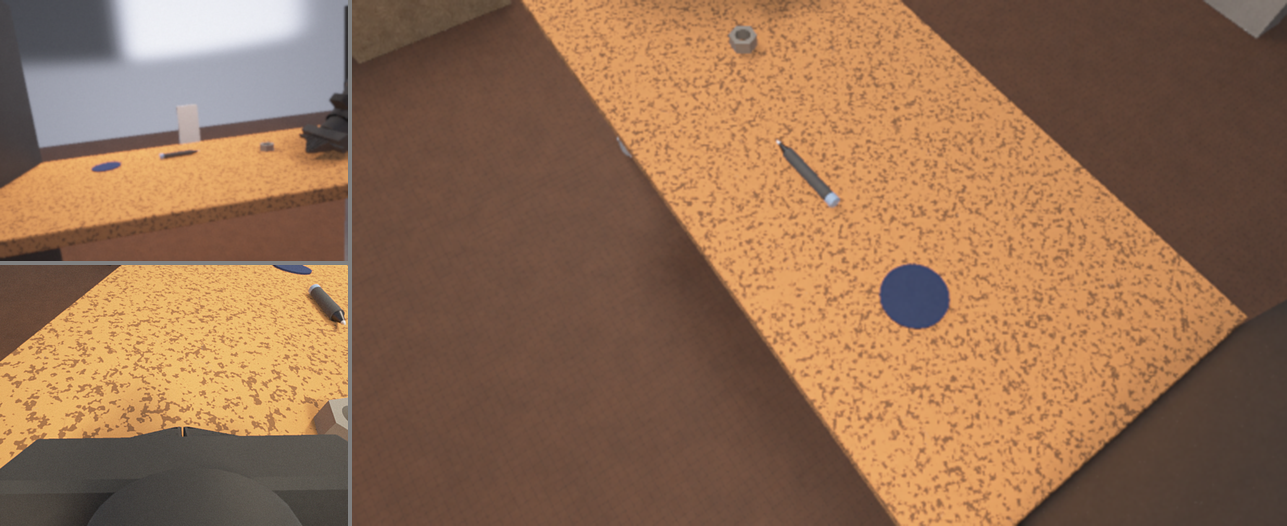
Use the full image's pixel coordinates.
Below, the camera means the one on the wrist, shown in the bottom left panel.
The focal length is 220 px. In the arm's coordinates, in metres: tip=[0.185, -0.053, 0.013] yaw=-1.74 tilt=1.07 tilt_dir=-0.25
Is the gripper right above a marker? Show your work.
Marker: at (327, 304)
Going straight down, the gripper lands at: (178, 447)
Gap right in the picture ~ 0.228 m
Gap up in the picture ~ 0.251 m
Picture right, in the arm's axes = (cos(yaw), sin(yaw)) = (cos(-1.74), sin(-1.74)) = (-0.168, -0.986)
Picture up, in the arm's axes = (-sin(yaw), cos(yaw)) = (0.986, -0.168)
Move = gap right * picture right + gap up * picture up = 0.228 * (-0.168, -0.986) + 0.251 * (0.986, -0.168) = (0.209, -0.267) m
Goal = tip + move = (0.185, -0.053) + (0.209, -0.267) = (0.394, -0.320) m
Length of the move = sqrt(0.209**2 + (-0.267)**2) = 0.339 m
Lined up (within 0.02 m)? 0.339 >= 0.02, so no
